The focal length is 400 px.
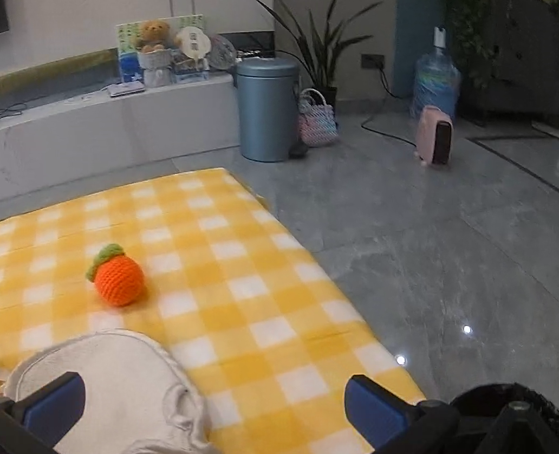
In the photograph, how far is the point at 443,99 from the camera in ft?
7.123

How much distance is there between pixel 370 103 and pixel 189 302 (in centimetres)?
220.5

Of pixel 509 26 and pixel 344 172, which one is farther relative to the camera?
pixel 509 26

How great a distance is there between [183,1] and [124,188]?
146.8cm

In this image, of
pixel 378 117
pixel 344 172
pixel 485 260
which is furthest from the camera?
pixel 378 117

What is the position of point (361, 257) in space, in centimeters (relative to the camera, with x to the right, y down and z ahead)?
(22.4, 8.0, 109.7)

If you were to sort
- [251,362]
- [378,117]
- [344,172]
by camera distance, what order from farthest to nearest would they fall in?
[378,117], [344,172], [251,362]

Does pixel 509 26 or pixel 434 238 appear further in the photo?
pixel 509 26

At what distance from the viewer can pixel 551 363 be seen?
2.543ft

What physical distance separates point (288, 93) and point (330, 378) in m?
1.403

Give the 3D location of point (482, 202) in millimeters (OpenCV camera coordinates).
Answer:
(785, -113, 1422)

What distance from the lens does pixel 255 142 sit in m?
1.614

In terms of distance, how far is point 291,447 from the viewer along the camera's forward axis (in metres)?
0.219

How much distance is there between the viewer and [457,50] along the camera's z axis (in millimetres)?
2191

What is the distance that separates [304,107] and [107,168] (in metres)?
0.862

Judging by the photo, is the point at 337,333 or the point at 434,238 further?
the point at 434,238

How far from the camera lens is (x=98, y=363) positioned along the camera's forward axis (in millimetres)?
259

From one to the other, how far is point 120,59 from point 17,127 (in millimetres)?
540

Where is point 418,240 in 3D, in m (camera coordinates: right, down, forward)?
(0.422, 0.031, 1.183)

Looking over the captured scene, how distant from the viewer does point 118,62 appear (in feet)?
5.274

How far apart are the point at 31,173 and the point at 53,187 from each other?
11.5cm

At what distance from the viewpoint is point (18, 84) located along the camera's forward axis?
1.434 m

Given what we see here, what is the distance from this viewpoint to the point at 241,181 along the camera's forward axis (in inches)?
58.19
